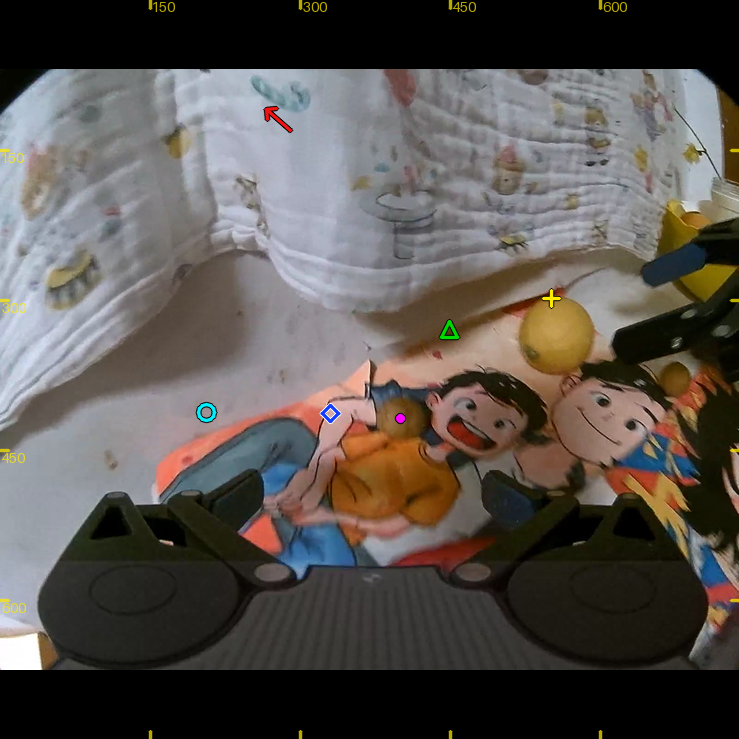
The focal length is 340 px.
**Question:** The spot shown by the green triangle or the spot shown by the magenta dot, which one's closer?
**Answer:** spot shown by the magenta dot

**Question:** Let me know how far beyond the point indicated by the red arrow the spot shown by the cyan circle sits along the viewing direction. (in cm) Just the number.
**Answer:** 12.9

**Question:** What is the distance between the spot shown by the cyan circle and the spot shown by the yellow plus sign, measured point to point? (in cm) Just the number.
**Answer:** 25.5

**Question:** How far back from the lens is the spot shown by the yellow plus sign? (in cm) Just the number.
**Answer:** 21.7

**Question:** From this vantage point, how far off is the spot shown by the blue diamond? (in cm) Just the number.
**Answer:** 23.0

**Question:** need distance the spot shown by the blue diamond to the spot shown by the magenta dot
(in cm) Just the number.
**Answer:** 5.3

